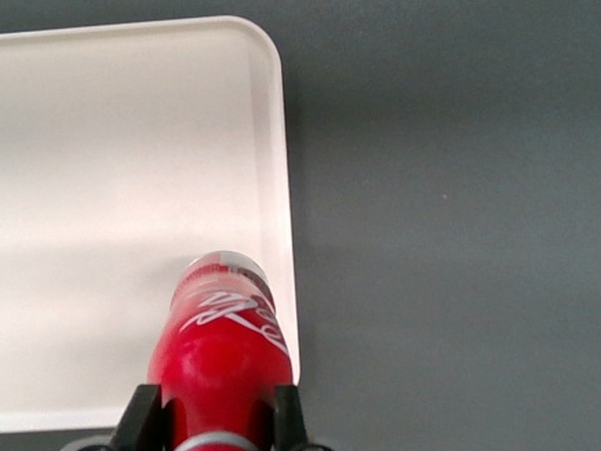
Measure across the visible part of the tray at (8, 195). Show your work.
Physical size ~ 26.9 cm
Edge pixels: (24, 34), (49, 427)
Size in the image = sqrt((49 - 24)**2 + (427 - 34)**2) = 394 px
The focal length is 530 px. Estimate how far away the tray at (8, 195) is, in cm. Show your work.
Distance from the camera = focal length * physical size / size in the image = 530 * 26.9 / 394 = 36.2 cm
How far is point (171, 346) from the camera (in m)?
0.17
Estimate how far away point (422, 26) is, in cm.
34.0
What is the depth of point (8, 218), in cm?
35.8
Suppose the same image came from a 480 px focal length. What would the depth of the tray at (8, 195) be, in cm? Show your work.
Distance from the camera = focal length * physical size / size in the image = 480 * 26.9 / 394 = 32.8 cm
